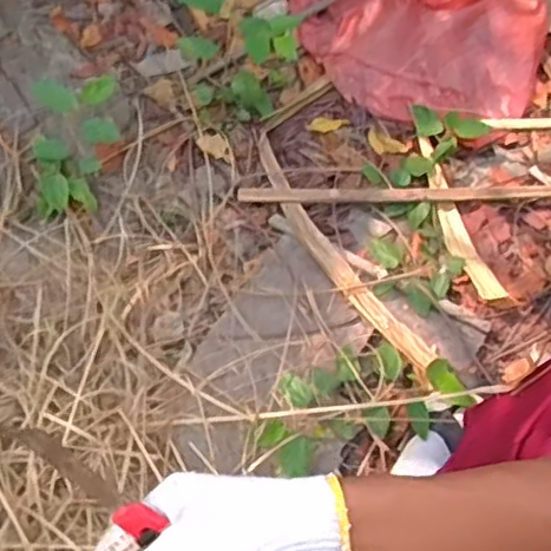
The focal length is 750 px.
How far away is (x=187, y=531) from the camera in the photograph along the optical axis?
428 millimetres

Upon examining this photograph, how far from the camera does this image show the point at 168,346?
88.7 centimetres

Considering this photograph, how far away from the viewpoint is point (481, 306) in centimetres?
94.8

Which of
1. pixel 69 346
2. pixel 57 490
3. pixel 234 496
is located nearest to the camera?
pixel 234 496

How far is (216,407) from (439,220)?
418 mm

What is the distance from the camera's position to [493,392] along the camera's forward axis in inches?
29.43

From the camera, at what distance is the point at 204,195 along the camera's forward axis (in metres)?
1.023

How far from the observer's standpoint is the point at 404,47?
1.122 metres

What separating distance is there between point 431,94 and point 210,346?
530mm

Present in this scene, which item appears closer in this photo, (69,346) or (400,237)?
(69,346)

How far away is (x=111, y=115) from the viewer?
42.46 inches

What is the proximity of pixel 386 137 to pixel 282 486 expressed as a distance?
734 millimetres

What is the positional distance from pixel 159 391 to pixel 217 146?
0.374 metres

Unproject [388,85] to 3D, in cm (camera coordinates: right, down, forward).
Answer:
(17.1, -28.7, 111.3)

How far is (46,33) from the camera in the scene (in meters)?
1.157

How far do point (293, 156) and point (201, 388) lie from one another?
0.390 meters

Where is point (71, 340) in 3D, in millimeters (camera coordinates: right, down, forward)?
(-233, 75, 884)

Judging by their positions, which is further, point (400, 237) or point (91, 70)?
point (91, 70)

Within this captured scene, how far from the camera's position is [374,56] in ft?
3.710

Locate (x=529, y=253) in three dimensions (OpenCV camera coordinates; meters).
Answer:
(0.350, -0.031, 1.003)

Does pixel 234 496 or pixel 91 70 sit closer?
pixel 234 496

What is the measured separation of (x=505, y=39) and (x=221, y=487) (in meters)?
0.926

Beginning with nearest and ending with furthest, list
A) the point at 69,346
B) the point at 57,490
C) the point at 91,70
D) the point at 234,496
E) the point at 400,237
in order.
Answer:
the point at 234,496
the point at 57,490
the point at 69,346
the point at 400,237
the point at 91,70
